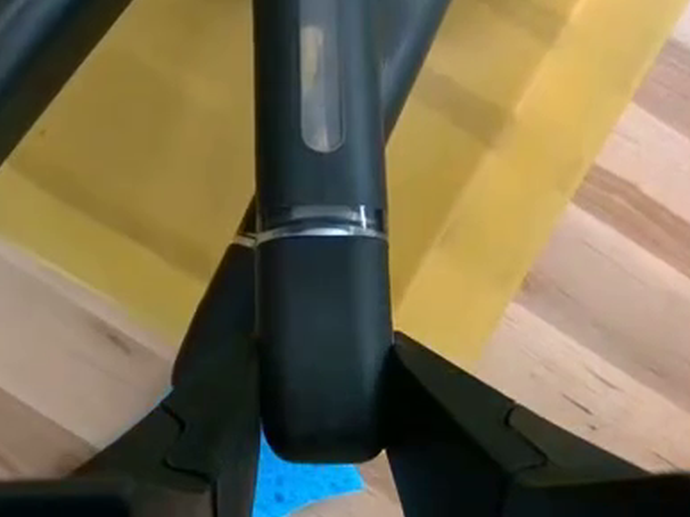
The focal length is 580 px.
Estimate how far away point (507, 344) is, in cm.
22.0
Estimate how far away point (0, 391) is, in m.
0.22
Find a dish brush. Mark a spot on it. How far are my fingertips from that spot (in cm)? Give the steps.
Where the fingertips would meet: pixel (329, 351), depth ≈ 10.9 cm
Dish brush: pixel (314, 200), depth ≈ 10.5 cm
Forward = object depth - fingertip depth = 10.5 - 10.9 = -0.4 cm
Right of the fingertips ≈ -0.3 cm
Down from the fingertips ≈ -2.8 cm
Total distance = √(forward² + right² + down²) = √((-0.4)² + (-0.3)² + (-2.8)²) = 2.8 cm
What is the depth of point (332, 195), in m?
0.10
